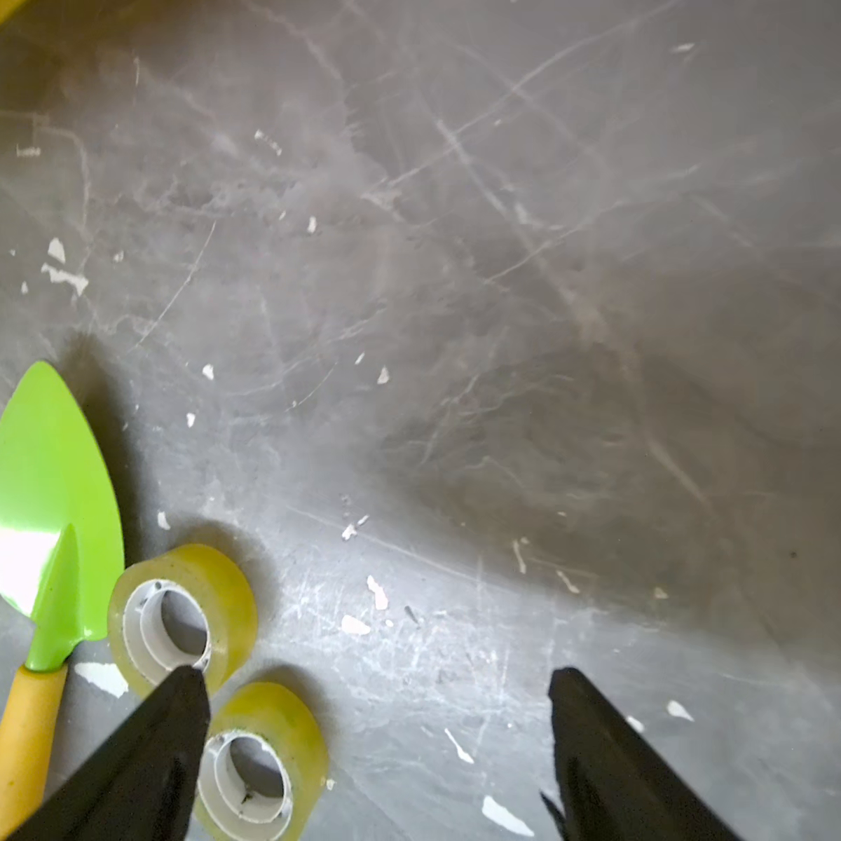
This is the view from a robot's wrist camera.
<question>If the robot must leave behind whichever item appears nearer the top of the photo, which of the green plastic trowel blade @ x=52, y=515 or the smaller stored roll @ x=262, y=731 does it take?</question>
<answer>the smaller stored roll</answer>
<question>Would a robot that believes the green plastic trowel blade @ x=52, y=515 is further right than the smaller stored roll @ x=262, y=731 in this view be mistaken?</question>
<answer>yes</answer>
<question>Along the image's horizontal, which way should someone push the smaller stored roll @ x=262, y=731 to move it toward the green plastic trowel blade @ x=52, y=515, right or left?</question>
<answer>left</answer>
